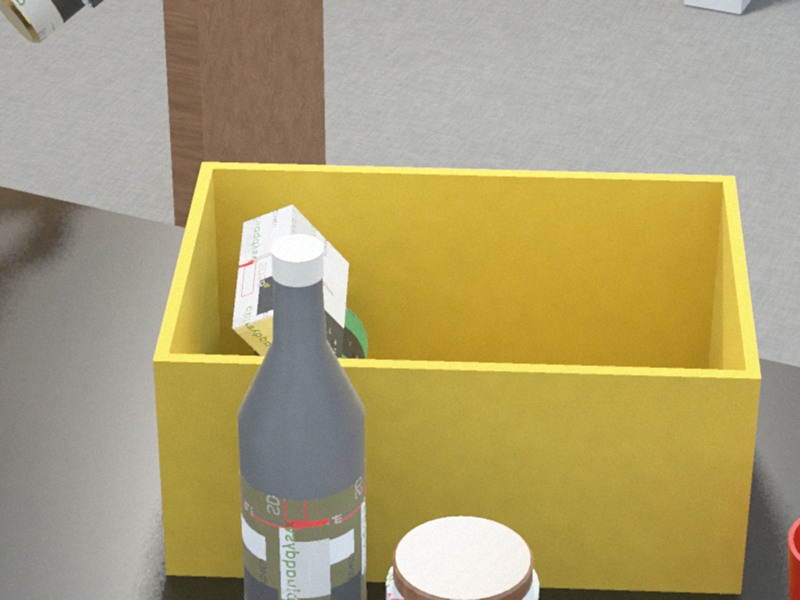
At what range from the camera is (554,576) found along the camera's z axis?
1.634m

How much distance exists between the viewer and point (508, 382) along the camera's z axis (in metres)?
1.555

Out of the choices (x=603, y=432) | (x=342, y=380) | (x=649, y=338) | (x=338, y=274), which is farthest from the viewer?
(x=649, y=338)

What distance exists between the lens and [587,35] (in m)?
3.759

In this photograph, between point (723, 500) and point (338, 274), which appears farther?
point (338, 274)

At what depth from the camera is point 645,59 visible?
12.106 feet

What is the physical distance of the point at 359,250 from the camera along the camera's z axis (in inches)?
70.99

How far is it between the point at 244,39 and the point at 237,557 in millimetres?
1485

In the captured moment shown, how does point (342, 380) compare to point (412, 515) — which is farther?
point (412, 515)

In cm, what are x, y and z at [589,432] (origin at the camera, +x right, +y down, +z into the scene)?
(12.0, 8.4, 157.2)

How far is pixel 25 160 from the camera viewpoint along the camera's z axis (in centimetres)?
342.2

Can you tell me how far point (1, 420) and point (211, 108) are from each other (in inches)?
48.59

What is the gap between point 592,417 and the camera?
156.6cm

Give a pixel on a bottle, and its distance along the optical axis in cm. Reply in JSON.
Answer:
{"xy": [302, 449], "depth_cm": 145.0}

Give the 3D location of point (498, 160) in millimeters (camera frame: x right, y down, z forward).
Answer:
(136, -192, 3423)

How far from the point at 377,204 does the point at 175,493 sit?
28.8cm

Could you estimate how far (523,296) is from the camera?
5.960 feet

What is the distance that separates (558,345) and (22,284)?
17.20 inches
